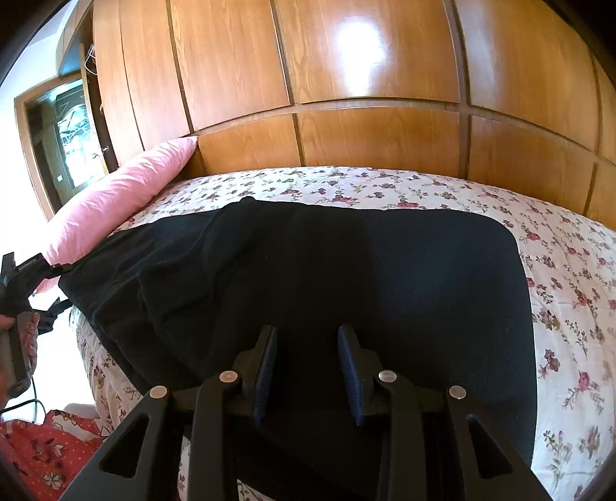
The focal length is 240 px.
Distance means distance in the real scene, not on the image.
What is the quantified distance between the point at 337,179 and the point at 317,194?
0.07 meters

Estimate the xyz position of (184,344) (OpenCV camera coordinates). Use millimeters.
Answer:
(-79, 51, 132)

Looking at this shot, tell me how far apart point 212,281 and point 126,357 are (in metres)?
0.09

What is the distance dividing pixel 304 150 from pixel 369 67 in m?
0.26

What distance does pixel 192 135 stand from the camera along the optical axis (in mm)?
629

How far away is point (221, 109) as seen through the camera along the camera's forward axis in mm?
529

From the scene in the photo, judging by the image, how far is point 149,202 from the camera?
1.933ft

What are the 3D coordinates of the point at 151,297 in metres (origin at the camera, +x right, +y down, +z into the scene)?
(-0.121, 0.024, 0.156)

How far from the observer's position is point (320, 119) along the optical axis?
0.46 metres

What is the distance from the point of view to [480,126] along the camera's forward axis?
0.30m

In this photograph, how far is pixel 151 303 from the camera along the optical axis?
0.15 meters

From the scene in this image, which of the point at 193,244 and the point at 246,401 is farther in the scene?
the point at 193,244

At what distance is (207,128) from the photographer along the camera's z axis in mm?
594

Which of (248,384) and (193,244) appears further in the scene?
(193,244)

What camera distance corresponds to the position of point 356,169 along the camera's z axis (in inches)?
16.87

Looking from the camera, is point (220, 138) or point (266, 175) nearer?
point (266, 175)

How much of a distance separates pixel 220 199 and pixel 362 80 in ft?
1.25
